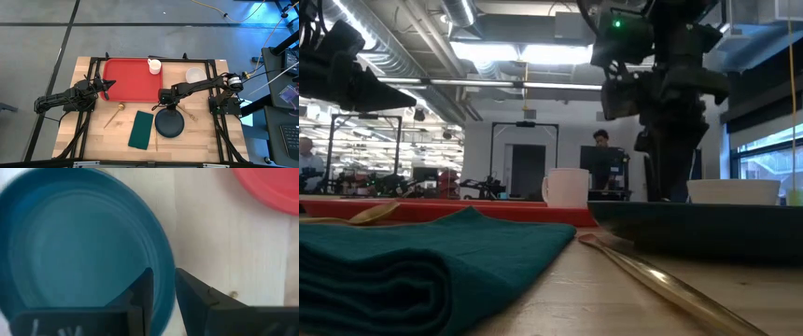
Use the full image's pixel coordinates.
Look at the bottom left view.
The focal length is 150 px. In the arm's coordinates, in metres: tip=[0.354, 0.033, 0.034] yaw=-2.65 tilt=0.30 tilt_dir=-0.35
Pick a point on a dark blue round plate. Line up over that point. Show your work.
Dark blue round plate: pixel (70, 248)
Where the gripper would land: (166, 265)
Offset right in the picture ≈ -0.097 m
Offset up in the picture ≈ 0.016 m
Picture right, in the arm's axes = (cos(yaw), sin(yaw)) = (cos(-2.65), sin(-2.65)) = (-0.882, -0.472)
Picture up, in the arm's axes = (-sin(yaw), cos(yaw)) = (0.472, -0.882)
Move = offset right × picture right + offset up × picture up = -0.097 × (-0.882, -0.472) + 0.016 × (0.472, -0.882) = (0.093, 0.032) m
New position = tip + move = (0.354, 0.033) + (0.093, 0.032) = (0.447, 0.065) m
Length of the move = √(0.093² + 0.032²) = 0.098 m
Lined up before moving (within 0.02 m)? 0.098 ≥ 0.02, so no
